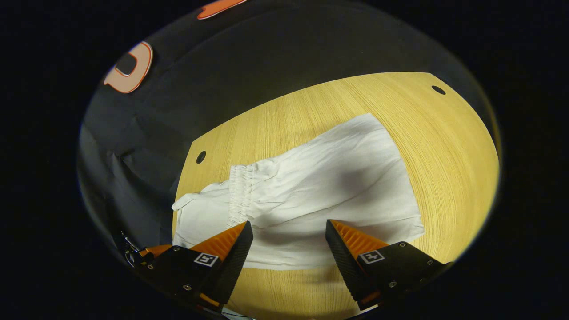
Judging from the image, how far is the spot at (313,267) from the spot at (268,171) (centimeters)? Reply in plain English.
Straight line: 19.6cm.

Judging from the image, how far is the spot at (386,185) from the spot at (223,103) (centimeters)? Reply in plain English.
Straight line: 48.5cm.

Judging from the image, how far is the spot at (367,225) from the spot at (328,218) (centimeters)? Reply in plain English.
Straight line: 4.9cm.

Could you estimate how far the spot at (386,185) is from the camera (centimeters)? Reply in plain English.
Roughly 13.8cm from the viewpoint.

depth check: the spot at (367,225) beyond the spot at (348,70)? Reply YES or NO.
NO

So how far away from us is the spot at (313,267) in this picture (centimeters)? Reply in plain English.
It's 14.5cm away.

How far does the spot at (223,103) lie from the point of view of this shot (centimeters)? Reply in plain English.
It's roughly 39.7cm from the lens.

closer one? the spot at (268,171) / the spot at (328,218)
Reply in plain English.
It looks like the spot at (328,218) is nearer.

